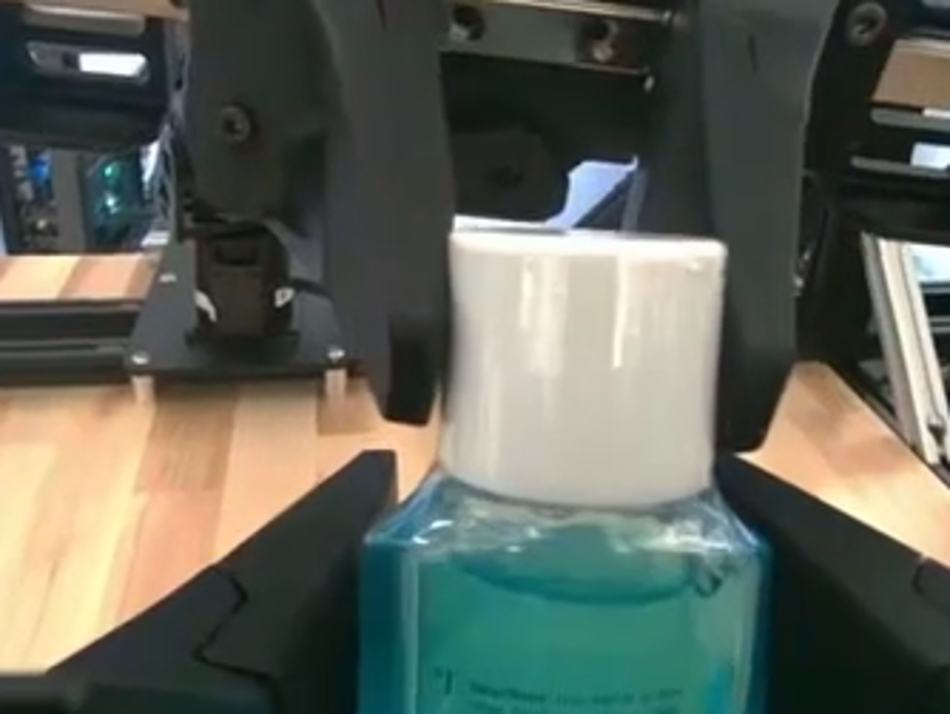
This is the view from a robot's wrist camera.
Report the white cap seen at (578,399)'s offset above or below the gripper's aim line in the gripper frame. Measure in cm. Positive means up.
2.4

